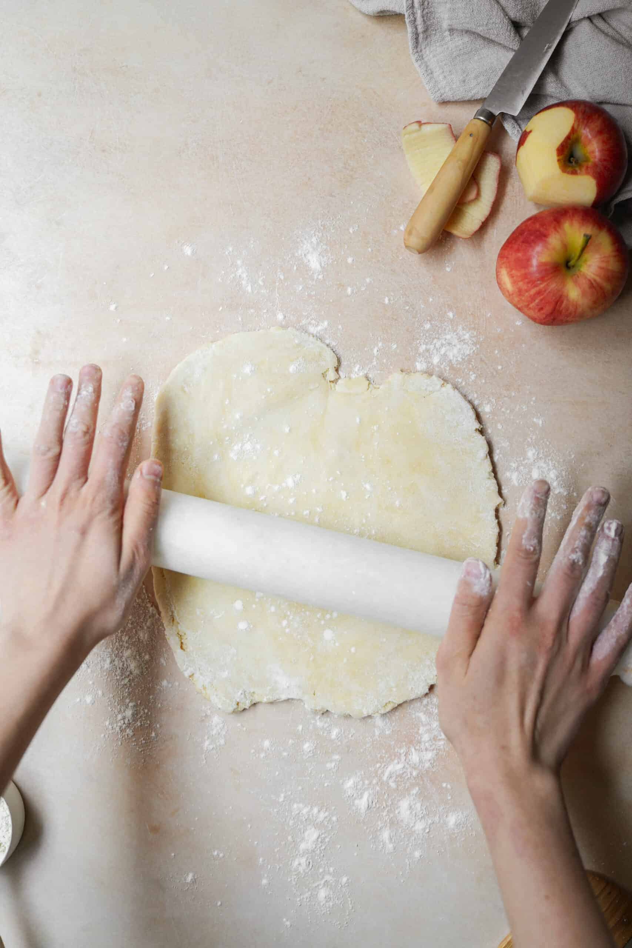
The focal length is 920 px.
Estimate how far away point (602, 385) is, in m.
0.598
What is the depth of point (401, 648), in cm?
57.1
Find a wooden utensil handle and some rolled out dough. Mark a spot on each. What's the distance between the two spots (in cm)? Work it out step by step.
Wooden utensil handle: pixel (446, 188), depth ≈ 57.9 cm
Rolled out dough: pixel (320, 480), depth ≈ 57.6 cm
Gap in the image plane ≈ 20.1 cm
Depth gap = 57.9 − 57.6 = 0.3 cm
Straight-line distance = √(gap in the image plane² + depth gap²) = √(20.1² + 0.3²) = 20.1 cm
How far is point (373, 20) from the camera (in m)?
0.626
